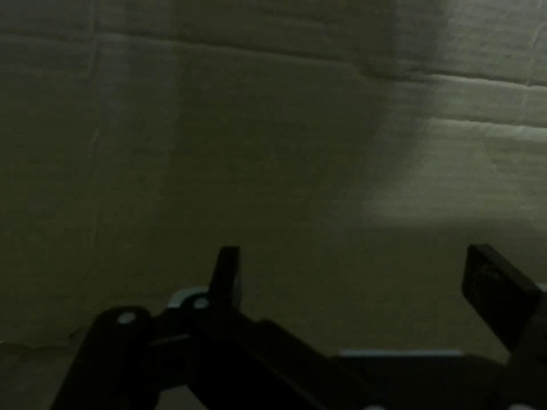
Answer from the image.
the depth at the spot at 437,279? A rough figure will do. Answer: 11 inches.
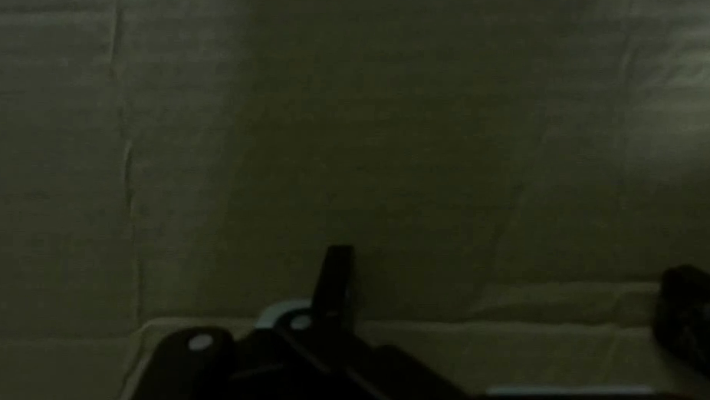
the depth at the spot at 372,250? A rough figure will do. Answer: 6 inches.
